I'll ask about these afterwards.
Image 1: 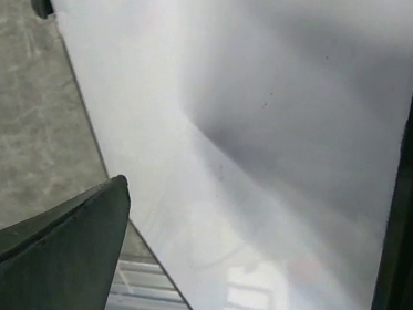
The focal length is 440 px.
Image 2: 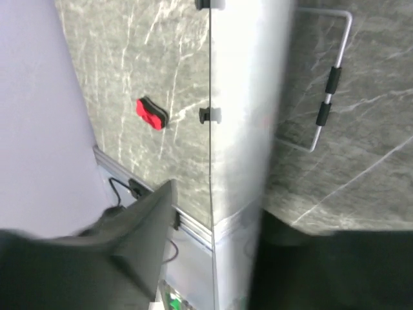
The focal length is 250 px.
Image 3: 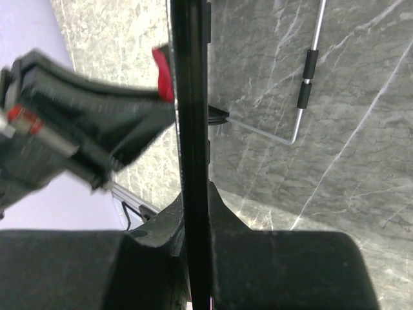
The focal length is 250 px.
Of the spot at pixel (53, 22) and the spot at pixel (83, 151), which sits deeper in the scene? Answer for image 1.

It's the spot at pixel (83, 151).

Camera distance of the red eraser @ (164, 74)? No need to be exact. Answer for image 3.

I'd estimate 21 cm.

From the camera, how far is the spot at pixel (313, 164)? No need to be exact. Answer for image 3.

It's roughly 29 cm from the lens.

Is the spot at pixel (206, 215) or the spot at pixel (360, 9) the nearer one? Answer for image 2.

Pretty sure it's the spot at pixel (360, 9).

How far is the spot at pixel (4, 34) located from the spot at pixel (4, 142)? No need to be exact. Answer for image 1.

About 13 cm apart.

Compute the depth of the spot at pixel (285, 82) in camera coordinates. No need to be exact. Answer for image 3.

About 28 cm from the camera.

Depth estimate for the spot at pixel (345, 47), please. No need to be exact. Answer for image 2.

The depth is 24 cm.

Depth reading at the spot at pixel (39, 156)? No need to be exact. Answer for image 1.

Estimated at 47 cm.

